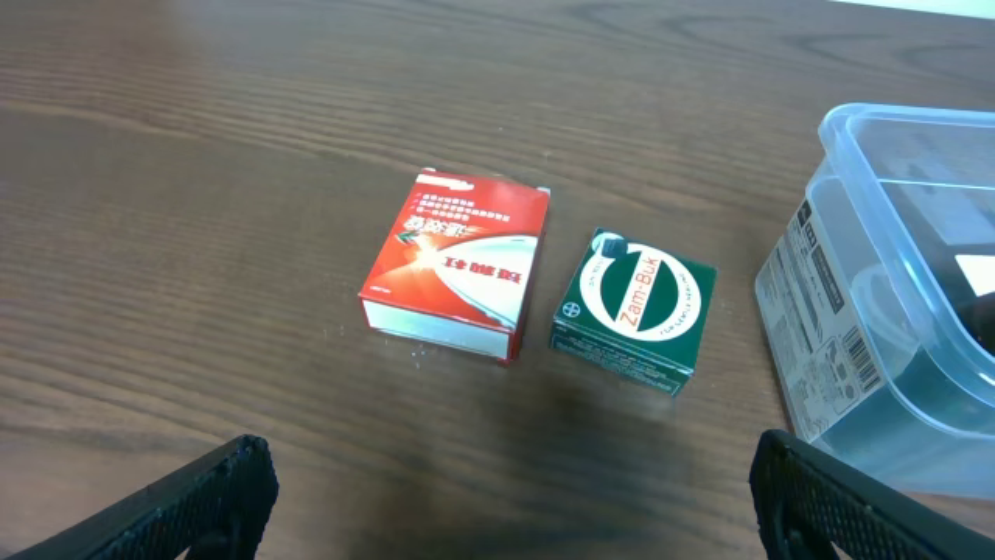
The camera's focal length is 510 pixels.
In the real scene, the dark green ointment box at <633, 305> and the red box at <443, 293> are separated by 8.5 centimeters, point to point.
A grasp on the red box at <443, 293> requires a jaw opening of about 6.9 centimeters.
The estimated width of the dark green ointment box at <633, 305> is 6.1 centimeters.
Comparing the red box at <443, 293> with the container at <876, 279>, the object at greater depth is the red box.
